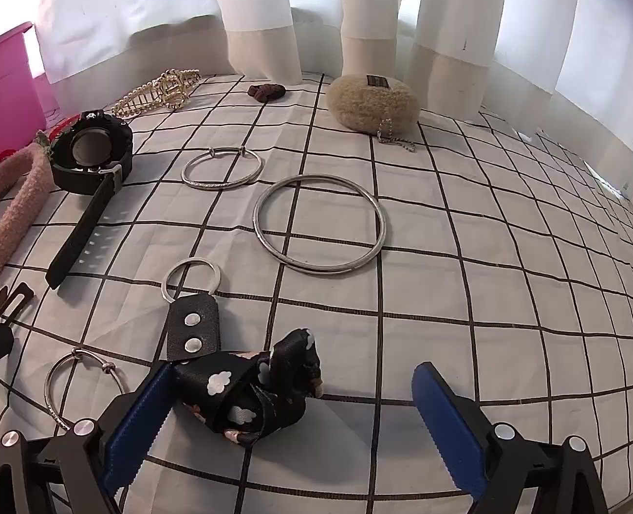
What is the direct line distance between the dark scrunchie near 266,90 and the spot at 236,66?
10.6 cm
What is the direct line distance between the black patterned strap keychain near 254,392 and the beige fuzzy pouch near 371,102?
20.3 cm
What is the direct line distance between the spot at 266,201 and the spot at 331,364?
9.8 cm
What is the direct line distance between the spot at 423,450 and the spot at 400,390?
2.7 cm
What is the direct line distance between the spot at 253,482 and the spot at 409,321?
9.3 cm
